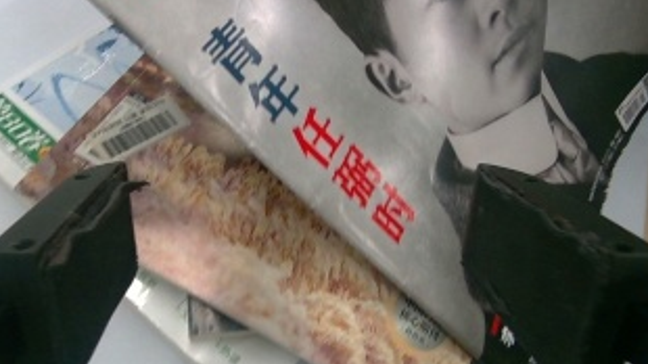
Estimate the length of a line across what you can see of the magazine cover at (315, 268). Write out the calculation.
Physical size ≈ 18.2 cm
Opposite edges: (79, 121), (467, 363)
Apparent size = √((467 - 79)² + (363 - 121)²) = 457 px
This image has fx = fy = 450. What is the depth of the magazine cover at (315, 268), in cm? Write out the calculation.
Distance = focal length · physical size / apparent size = 450 · 18.2 / 457 = 17.9 cm
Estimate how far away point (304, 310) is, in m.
0.163
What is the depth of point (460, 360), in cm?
16.5
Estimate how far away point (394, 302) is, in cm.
16.9
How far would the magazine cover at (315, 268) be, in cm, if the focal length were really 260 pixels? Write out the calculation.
Distance = focal length · physical size / apparent size = 260 · 18.2 / 457 = 10.4 cm
